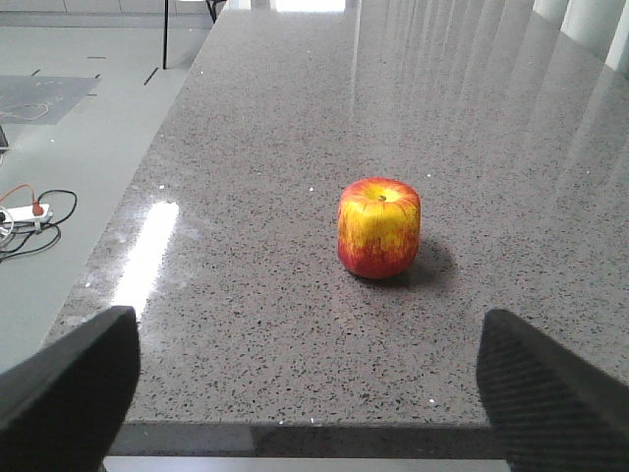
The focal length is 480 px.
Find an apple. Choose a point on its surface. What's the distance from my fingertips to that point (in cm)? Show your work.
Where the fingertips would meet: pixel (313, 342), depth ~ 12.0 cm
Apple: pixel (378, 206), depth ~ 34.6 cm
Ahead = object depth - fingertip depth = 34.6 - 12.0 = 22.6 cm
Right of the fingertips ~ 4.7 cm
Down from the fingertips ~ -4.0 cm
Total distance = sqrt(ahead**2 + right**2 + down**2) = sqrt(22.6**2 + 4.7**2 + (-4.0)**2) = 23.4 cm
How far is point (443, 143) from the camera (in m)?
0.57
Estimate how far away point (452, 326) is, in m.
0.35
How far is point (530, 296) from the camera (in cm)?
37.2
